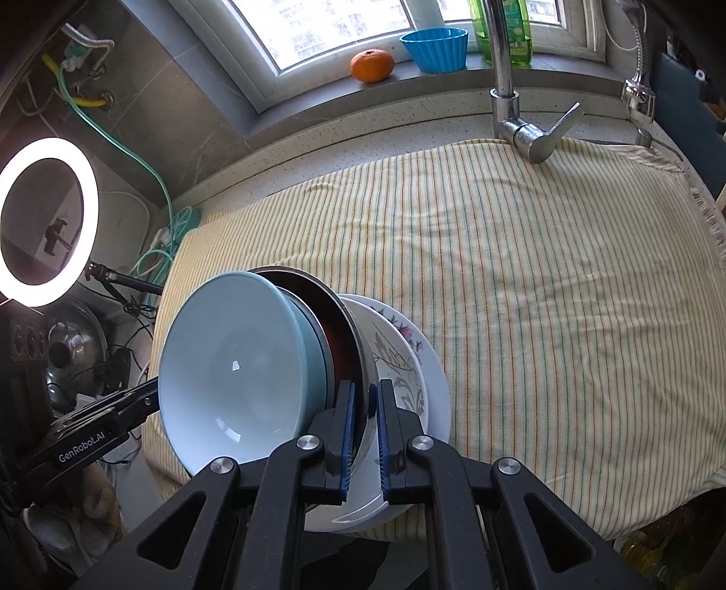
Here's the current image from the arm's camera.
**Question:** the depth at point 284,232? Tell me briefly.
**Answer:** I'd say 342 millimeters.

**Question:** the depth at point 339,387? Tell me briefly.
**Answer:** I'd say 112 millimeters.

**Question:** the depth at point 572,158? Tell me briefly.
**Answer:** I'd say 236 millimeters.

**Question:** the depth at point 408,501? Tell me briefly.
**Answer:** I'd say 66 millimeters.

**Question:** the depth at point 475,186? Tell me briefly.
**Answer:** I'd say 267 millimeters.

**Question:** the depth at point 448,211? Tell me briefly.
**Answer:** I'd say 266 millimeters.

